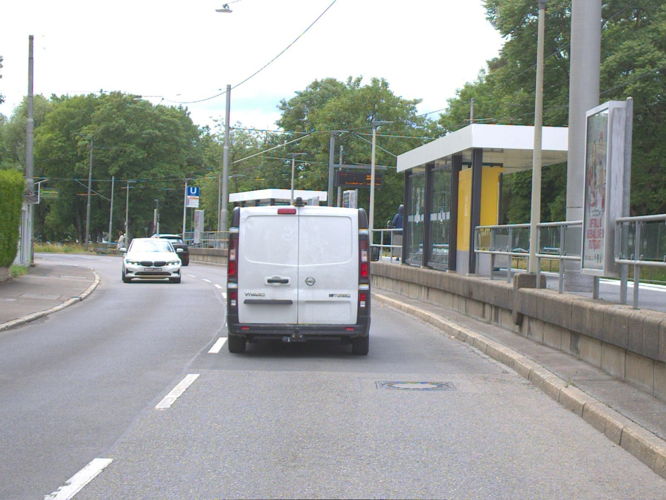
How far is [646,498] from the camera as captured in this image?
8.60m

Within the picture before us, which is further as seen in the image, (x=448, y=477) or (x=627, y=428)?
(x=627, y=428)

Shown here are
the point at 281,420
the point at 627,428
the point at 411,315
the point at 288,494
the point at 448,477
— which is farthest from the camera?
the point at 411,315

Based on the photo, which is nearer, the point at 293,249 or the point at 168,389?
the point at 168,389

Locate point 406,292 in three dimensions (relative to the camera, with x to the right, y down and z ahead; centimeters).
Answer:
(185, 107, 3597)

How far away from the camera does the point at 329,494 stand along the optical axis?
8.52m

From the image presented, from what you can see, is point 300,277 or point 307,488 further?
point 300,277

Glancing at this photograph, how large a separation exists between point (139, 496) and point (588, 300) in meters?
9.89

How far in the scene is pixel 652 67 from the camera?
186 ft

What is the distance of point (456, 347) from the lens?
66.9ft

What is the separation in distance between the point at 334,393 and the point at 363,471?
184 inches

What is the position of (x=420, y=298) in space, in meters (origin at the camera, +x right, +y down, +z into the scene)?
(2.04, 1.12, 33.48)

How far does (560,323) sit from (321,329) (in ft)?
9.62

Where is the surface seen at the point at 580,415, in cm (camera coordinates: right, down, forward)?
(217, 145, 1256)

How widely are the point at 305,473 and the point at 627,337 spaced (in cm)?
546

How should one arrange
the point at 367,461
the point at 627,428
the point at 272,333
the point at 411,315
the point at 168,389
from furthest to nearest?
the point at 411,315, the point at 272,333, the point at 168,389, the point at 627,428, the point at 367,461

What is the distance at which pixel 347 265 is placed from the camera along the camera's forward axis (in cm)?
1754

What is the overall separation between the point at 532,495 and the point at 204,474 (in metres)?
2.09

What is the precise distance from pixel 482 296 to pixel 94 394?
39.4ft

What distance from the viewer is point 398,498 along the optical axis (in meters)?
8.46

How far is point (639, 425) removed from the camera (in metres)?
10.9

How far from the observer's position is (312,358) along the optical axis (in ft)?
59.9

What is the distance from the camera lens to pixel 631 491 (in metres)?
8.87
